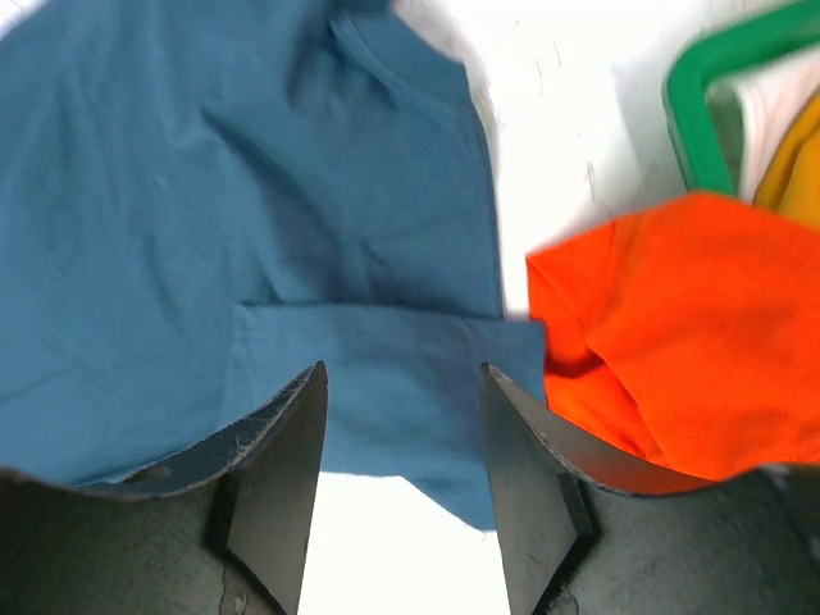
Measured left/right from the fingertips, the cloth near 679,310 sits 4.4 in right.
The camera is separated from the cloth near 679,310 by 7.8 in.
